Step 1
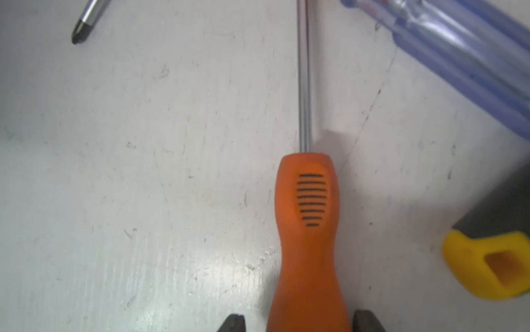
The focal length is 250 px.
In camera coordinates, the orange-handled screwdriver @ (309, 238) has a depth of eight centimetres.
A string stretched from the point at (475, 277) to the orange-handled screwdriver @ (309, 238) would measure five centimetres.
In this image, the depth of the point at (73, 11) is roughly fourteen centimetres.
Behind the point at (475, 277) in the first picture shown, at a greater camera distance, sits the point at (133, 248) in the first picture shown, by six centimetres.
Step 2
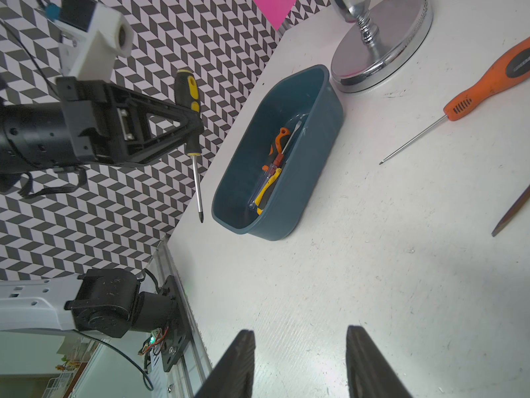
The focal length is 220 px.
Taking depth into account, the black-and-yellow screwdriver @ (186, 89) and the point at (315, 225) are twenty-one centimetres apart.
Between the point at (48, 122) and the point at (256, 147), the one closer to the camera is the point at (48, 122).
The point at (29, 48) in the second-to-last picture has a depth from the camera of fifteen centimetres.
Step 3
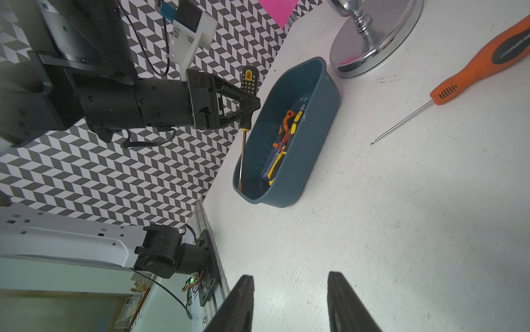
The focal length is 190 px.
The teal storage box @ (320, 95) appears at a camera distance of twenty-six centimetres.
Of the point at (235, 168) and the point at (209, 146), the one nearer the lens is the point at (235, 168).
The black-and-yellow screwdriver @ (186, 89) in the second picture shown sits twenty-seven centimetres from the camera.
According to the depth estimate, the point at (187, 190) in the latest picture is sixty-four centimetres from the camera.
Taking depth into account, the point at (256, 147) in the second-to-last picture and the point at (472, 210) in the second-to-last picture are thirty centimetres apart.
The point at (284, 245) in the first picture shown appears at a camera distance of eight centimetres.
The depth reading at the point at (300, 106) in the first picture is nine centimetres.
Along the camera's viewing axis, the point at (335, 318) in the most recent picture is seven centimetres out.
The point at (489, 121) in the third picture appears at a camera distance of sixteen centimetres.
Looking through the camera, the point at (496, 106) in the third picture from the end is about seven centimetres away.
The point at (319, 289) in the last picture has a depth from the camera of twenty-one centimetres.
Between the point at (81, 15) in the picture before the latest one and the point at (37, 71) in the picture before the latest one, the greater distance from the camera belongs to the point at (37, 71) in the picture before the latest one.
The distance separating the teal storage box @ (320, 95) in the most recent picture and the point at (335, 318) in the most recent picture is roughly twenty-five centimetres.
